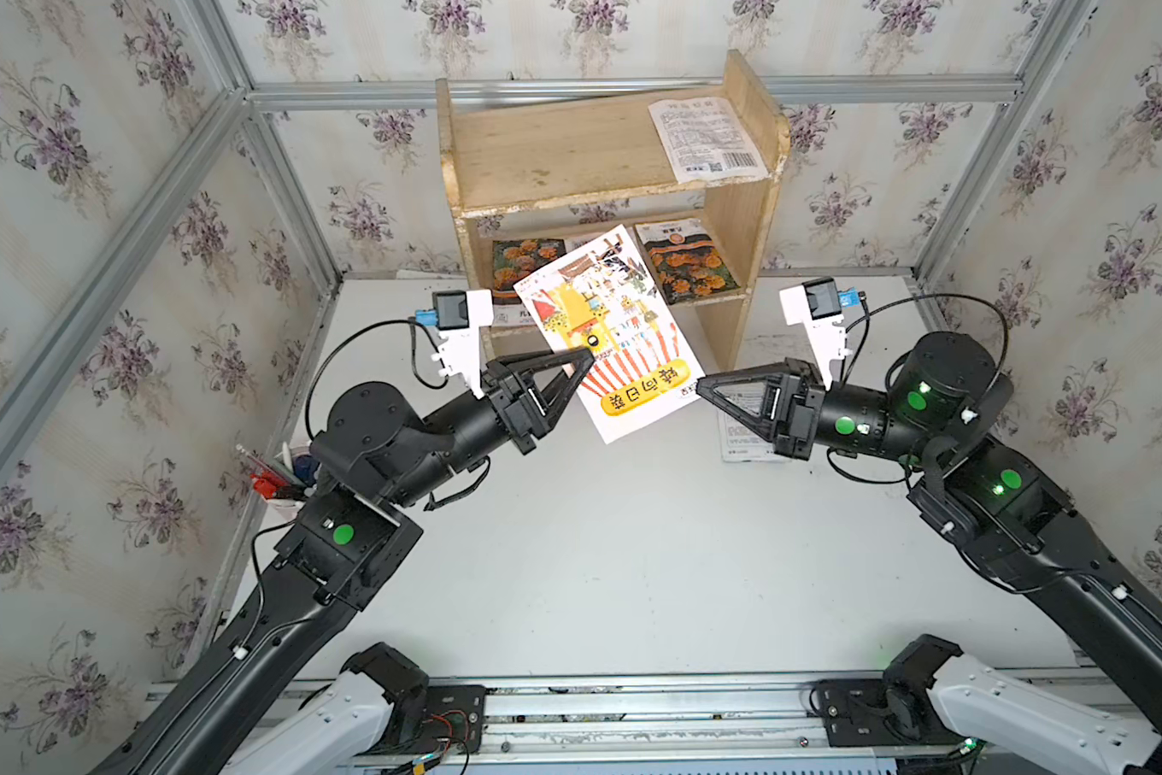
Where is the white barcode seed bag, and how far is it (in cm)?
(699, 136), 78.2 cm
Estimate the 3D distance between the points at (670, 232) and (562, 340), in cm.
46.6
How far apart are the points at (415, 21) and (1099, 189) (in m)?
1.004
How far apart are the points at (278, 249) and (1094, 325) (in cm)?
129.3
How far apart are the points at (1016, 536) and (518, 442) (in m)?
0.376
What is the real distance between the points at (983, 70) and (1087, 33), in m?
0.131
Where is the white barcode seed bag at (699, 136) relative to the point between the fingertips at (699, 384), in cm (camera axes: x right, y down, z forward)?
3.2, -29.3, 21.7
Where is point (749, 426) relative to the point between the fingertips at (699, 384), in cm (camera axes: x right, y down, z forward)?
4.1, 3.5, -2.0
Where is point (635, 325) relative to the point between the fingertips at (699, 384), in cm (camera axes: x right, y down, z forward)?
-5.8, -5.3, -0.4
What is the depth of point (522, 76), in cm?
97.8
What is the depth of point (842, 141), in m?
1.071
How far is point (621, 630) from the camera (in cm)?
82.0
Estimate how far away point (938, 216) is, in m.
1.178
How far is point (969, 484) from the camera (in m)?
0.473
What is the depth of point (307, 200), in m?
1.118
